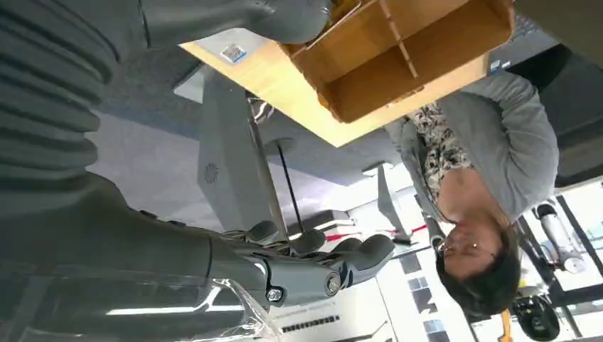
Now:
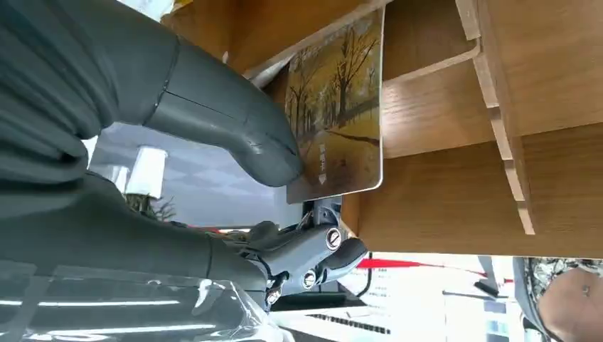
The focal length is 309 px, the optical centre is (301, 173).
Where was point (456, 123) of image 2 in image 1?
[372, 44]
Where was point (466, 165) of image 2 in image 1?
[382, 65]
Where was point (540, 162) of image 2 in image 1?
[412, 51]
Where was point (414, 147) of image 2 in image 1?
[354, 65]
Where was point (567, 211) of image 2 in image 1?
[428, 65]
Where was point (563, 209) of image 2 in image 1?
[426, 65]
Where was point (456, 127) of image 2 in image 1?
[372, 47]
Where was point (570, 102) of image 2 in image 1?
[415, 21]
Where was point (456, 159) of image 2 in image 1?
[377, 64]
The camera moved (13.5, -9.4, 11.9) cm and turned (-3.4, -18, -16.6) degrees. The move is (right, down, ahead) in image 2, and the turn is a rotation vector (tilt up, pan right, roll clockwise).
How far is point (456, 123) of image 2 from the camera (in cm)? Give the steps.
In image 1: (372, 44)
Lens distortion: small
Corrected for the turn = (372, 44) rotated by (3.4, 18, 16.6) degrees = (535, 46)
Parallax in x = 535 − 456 = 79 px
Pixels from centre = 535 − 301 = 234 px
Depth = (focal length × move right − pixels from centre × move ahead) ÷ parallax = (309 × 13.5 − 234 × 11.9) ÷ 79 = (4171.5 − 2784.6) ÷ 79 = 1386.9 ÷ 79 = 17.6 cm
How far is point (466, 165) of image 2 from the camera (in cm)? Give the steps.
In image 1: (382, 65)
Lens distortion: small
Corrected for the turn = (382, 65) rotated by (3.4, 18, 16.6) degrees = (540, 73)
Parallax in y = 73 − 165 = -92 px
Pixels from centre = 73 − 173 = -100 px
Depth = (focal length × move down − pixels from centre × move ahead) ÷ parallax = (309 × (-9.4) − (-100) × 11.9) ÷ (-92) = (-2904.6 − (-1190)) ÷ (-92) = -1714.6 ÷ (-92) = 18.6 cm
